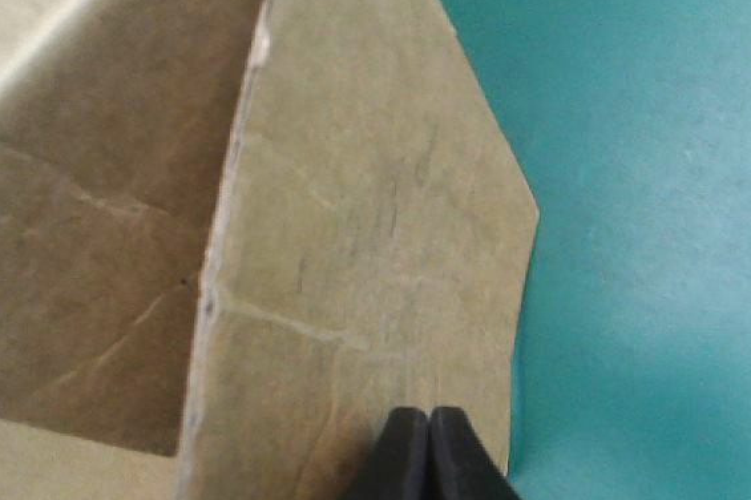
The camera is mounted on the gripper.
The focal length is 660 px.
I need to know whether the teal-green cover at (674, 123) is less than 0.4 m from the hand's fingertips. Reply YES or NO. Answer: YES.
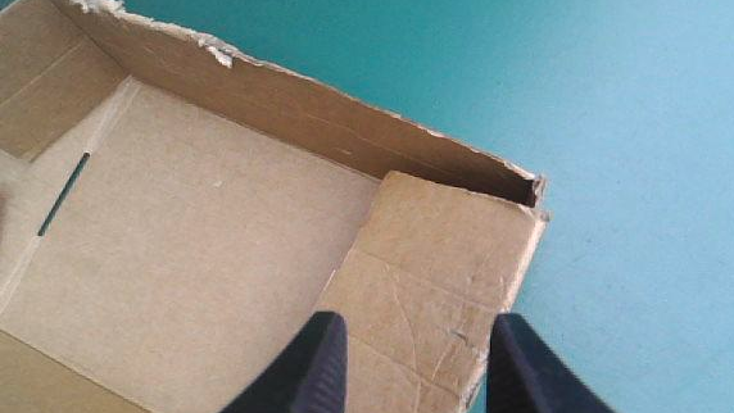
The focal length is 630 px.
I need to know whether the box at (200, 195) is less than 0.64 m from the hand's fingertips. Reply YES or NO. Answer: YES.
